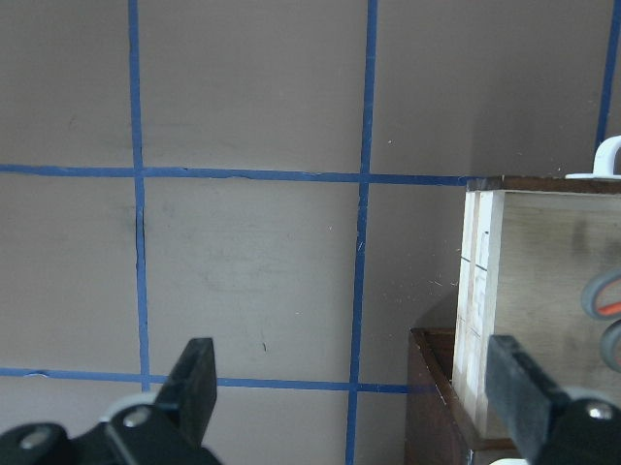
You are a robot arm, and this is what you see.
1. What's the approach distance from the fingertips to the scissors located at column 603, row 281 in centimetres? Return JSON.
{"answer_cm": 20.6}
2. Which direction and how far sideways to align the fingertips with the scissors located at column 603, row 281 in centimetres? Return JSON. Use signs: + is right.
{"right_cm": 21.4}
